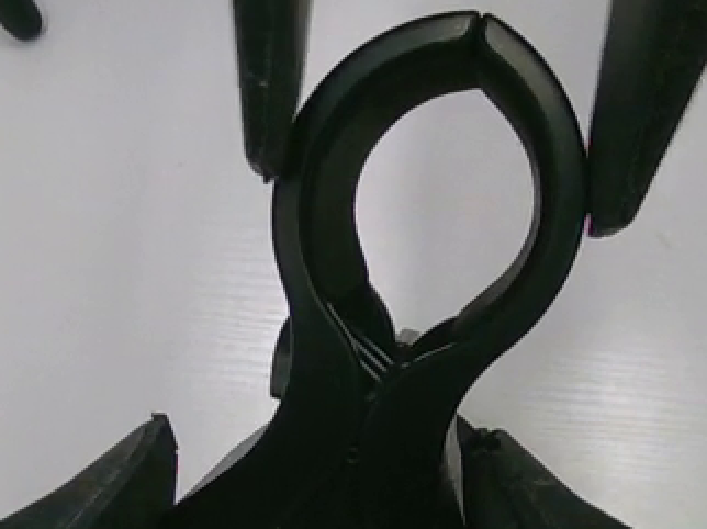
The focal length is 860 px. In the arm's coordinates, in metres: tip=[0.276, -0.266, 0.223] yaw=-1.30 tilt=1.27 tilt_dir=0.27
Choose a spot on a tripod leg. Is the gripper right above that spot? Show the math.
Tripod leg: pixel (12, 5)
Spot straight below the gripper: (329, 452)
Offset right in the image ≈ -0.163 m
Offset up in the image ≈ 0.266 m
Image right, in the arm's axes = (cos(yaw), sin(yaw)) = (cos(-1.30), sin(-1.30)) = (0.267, -0.964)
Image up, in the arm's axes = (-sin(yaw), cos(yaw)) = (0.964, 0.267)
Move = offset right × image right + offset up × image up = -0.163 × (0.267, -0.964) + 0.266 × (0.964, 0.267) = (0.213, 0.228) m
Target = tip + move = (0.276, -0.266) + (0.213, 0.228) = (0.489, -0.038) m
Distance to move = √(0.213² + 0.228²) = 0.312 m
Lined up (within 0.02 m)? 0.312 ≥ 0.02, so no
